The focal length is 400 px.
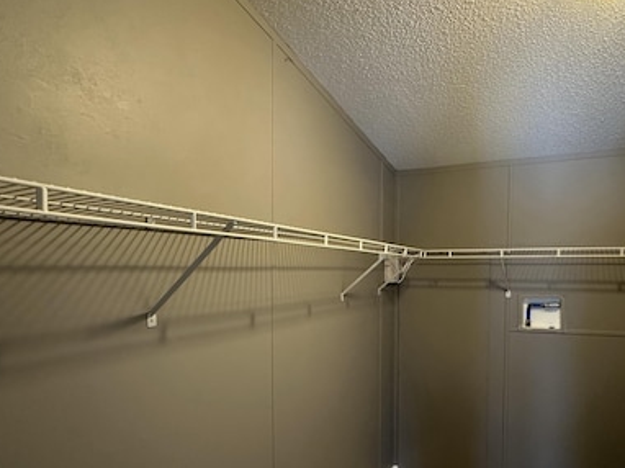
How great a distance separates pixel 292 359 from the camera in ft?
5.54

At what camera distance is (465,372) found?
2.51 meters

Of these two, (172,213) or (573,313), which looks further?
(573,313)

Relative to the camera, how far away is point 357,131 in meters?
2.35

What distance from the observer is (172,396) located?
46.0 inches

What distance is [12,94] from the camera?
92cm

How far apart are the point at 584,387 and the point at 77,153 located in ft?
8.93

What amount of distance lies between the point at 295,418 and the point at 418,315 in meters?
1.34

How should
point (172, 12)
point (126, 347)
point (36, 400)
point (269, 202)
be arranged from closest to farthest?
point (36, 400) < point (126, 347) < point (172, 12) < point (269, 202)

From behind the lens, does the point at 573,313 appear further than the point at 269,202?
Yes

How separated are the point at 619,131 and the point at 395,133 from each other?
1.19m

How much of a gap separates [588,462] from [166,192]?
274cm

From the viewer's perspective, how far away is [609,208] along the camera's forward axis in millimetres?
2213

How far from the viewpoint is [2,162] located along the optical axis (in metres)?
0.89

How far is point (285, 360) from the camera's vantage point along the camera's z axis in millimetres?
1645

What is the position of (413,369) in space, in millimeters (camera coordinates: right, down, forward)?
(740, 986, 2682)

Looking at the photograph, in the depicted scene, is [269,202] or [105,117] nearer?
[105,117]

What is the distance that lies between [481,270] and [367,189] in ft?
3.11

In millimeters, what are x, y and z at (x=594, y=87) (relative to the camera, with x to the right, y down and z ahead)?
(1255, -631, 1728)

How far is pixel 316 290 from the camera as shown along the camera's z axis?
1.88 meters

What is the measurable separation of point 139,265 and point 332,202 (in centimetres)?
114

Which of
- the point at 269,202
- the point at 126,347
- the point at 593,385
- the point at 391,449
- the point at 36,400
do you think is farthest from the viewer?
the point at 391,449

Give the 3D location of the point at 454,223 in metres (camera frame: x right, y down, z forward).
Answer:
(0.98, -0.05, 2.64)
